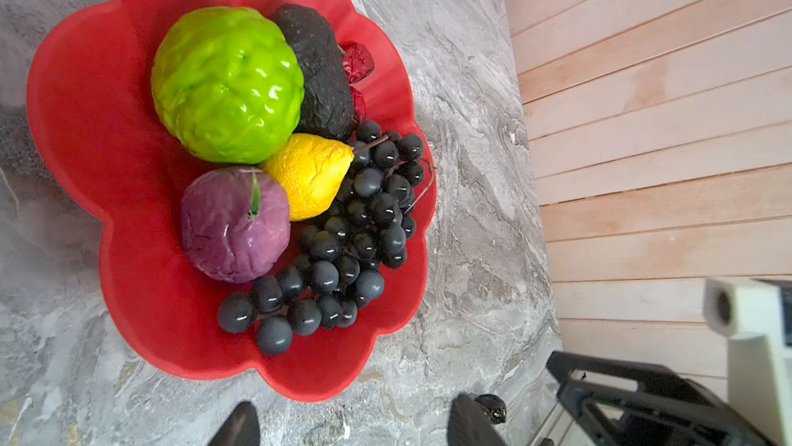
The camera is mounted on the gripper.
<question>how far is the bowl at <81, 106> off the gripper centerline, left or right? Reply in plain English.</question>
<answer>The side offset from the fingertips to the bowl at <81, 106> works out to 4.3 in to the left.</answer>
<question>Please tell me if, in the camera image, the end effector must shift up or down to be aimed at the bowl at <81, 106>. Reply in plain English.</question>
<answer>To face the bowl at <81, 106> head-on, the arm should shift in its camera frame up.</answer>
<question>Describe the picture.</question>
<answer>A red scalloped bowl of fruit, including dark grapes and a yellow lemon, sits on a grey marbled surface beside pale wooden planks, with parts of a gripper at the edge.</answer>
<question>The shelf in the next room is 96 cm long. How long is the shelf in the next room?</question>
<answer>The shelf in the next room is 96 cm long.</answer>
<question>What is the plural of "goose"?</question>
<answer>Geese</answer>
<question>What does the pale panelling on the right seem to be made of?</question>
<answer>Wooden planks</answer>
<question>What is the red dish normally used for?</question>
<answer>It is normally used for holding or serving food.</answer>
